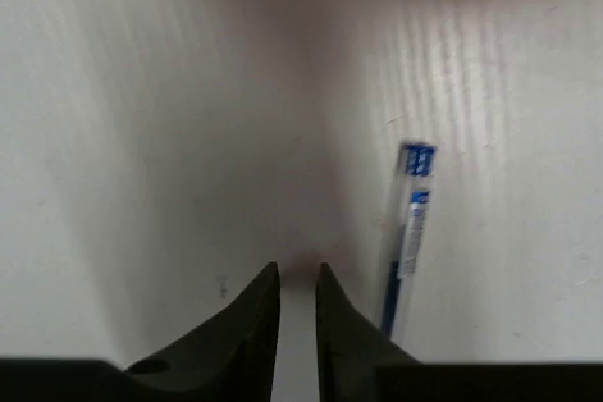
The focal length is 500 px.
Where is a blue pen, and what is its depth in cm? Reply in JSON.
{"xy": [412, 176], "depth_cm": 14.0}
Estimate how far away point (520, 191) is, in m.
0.140
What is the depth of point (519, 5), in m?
0.125
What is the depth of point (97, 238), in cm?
15.0
